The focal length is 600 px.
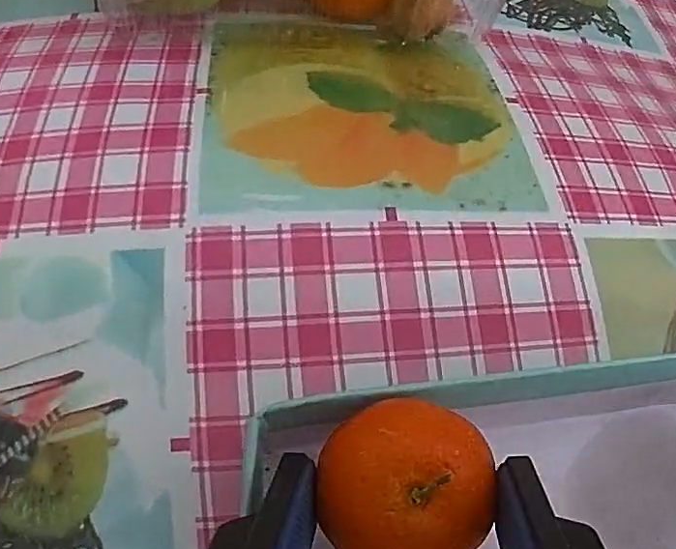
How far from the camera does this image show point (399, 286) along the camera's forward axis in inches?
6.64

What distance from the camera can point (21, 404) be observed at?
14.1 cm

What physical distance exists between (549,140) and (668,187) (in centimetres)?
5.3

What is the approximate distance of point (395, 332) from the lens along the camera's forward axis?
0.534 feet

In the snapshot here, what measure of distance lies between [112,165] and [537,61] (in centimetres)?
18.4

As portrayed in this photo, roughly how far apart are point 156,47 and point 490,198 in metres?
0.140

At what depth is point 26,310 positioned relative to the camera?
153mm

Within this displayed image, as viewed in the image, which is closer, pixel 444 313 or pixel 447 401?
pixel 447 401

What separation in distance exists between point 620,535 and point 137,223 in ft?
0.540

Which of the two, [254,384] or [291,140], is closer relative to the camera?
[254,384]

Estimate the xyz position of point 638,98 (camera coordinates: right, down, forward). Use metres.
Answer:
(0.137, -0.084, 0.241)

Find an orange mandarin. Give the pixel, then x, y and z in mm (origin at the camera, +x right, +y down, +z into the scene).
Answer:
(406, 489), at (12, 39, 102)

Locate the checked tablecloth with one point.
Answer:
[22, 136]

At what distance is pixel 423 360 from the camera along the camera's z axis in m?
0.160

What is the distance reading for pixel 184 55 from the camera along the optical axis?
213 millimetres

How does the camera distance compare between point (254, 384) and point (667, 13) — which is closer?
point (254, 384)

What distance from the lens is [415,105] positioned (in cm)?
21.0

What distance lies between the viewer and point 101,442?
0.140 m

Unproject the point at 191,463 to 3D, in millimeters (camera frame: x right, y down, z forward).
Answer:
(-38, 47, 141)
